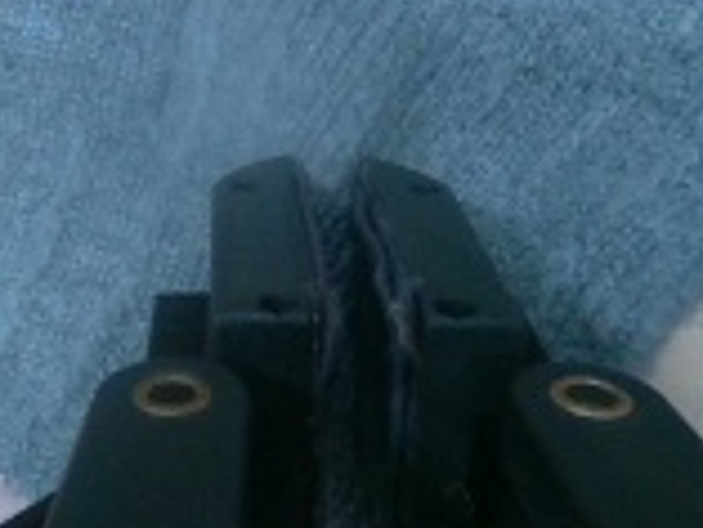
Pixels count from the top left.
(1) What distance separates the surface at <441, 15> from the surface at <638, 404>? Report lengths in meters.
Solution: approximately 0.050m
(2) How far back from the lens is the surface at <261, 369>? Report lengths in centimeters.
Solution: approximately 7.3cm
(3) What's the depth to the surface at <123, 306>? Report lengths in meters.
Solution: approximately 0.103m
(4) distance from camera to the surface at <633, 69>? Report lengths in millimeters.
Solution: approximately 105mm
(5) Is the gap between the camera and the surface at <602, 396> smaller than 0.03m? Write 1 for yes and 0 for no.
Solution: 0
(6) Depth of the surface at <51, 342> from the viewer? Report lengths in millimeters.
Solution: approximately 106mm
